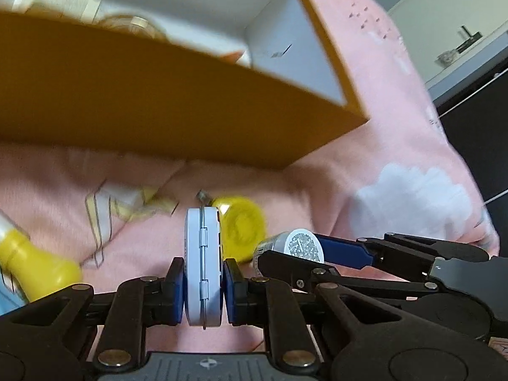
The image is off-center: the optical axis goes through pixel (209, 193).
in camera coordinates (x right, y forward, z up), what is the position of the yellow bottle? use metres.
[-0.103, 0.150, -0.035]
